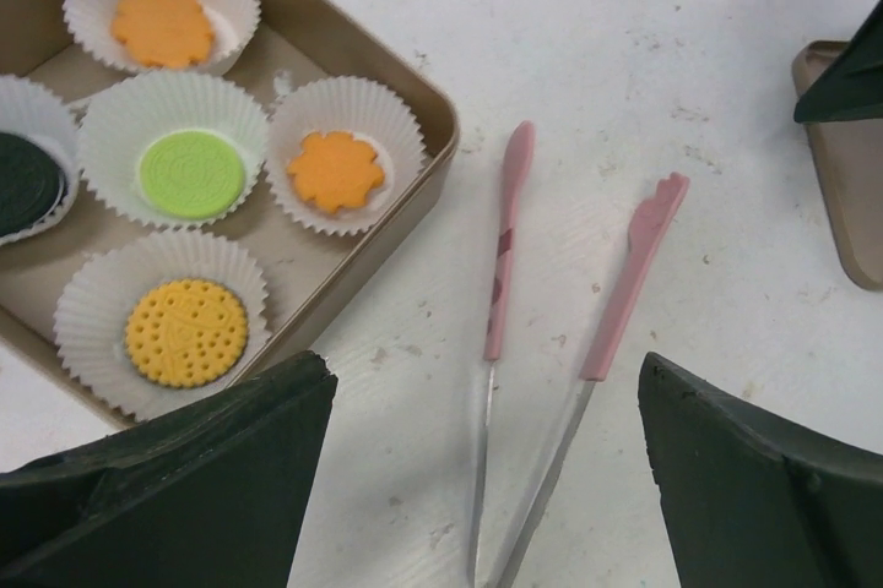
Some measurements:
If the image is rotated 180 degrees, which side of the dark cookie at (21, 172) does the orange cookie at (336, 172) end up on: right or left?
left
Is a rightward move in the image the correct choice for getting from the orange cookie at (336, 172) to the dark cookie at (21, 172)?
no
